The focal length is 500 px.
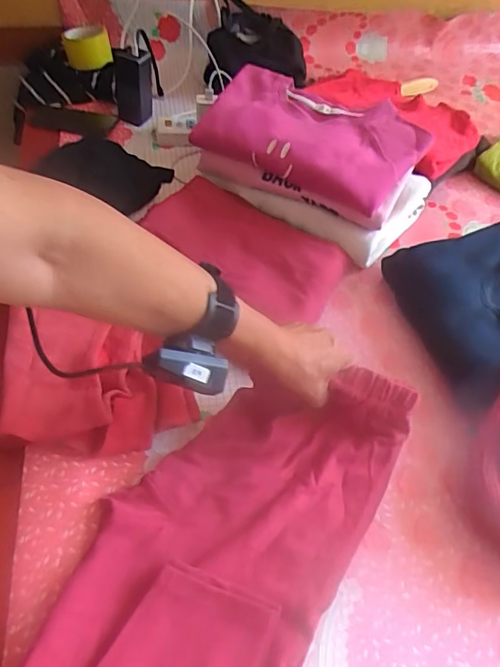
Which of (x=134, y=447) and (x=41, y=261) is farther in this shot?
(x=134, y=447)

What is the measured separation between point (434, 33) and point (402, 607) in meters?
1.219

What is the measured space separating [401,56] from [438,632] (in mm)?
1256

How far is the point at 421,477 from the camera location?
1.952 ft

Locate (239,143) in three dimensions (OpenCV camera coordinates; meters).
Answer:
(-0.017, -0.294, 0.777)

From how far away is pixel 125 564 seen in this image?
19.39 inches

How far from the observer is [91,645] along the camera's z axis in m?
0.451

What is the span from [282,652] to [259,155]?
2.092 ft

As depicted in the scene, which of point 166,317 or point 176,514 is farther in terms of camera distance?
point 176,514

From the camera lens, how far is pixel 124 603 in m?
0.478

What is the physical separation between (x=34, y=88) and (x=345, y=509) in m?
0.971

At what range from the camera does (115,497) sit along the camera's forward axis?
0.535m

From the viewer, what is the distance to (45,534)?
1.682 feet

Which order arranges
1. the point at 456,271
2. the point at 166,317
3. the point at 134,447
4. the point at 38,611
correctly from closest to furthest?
the point at 166,317 → the point at 38,611 → the point at 134,447 → the point at 456,271

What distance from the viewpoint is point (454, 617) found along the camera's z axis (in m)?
0.500

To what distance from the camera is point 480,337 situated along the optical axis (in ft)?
2.200

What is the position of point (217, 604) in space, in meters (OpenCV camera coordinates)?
(-0.031, 0.259, 0.480)

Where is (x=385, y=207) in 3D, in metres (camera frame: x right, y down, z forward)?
(0.203, -0.189, 0.752)

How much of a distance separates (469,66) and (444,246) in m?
0.850

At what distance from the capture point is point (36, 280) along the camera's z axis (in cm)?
32.3

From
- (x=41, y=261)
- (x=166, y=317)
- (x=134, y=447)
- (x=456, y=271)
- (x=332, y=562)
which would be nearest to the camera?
(x=41, y=261)

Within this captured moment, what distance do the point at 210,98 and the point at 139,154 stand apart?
6.67 inches

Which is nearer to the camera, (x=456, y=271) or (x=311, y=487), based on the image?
(x=311, y=487)
